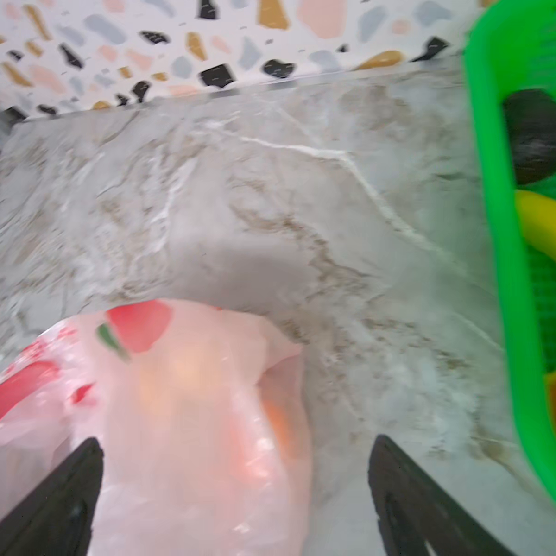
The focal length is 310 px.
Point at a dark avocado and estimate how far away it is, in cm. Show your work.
Location: (538, 124)
Edges: (533, 89), (547, 176)
Span in the image = √((547 − 533)² + (176 − 89)²) = 88 px
Physical span ≈ 6.9 cm
Depth = focal length × physical span ÷ span in the image = 310 × 6.9 ÷ 88 = 24.3 cm
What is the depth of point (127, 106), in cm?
56.3
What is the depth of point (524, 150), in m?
0.246
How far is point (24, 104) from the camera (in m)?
0.649
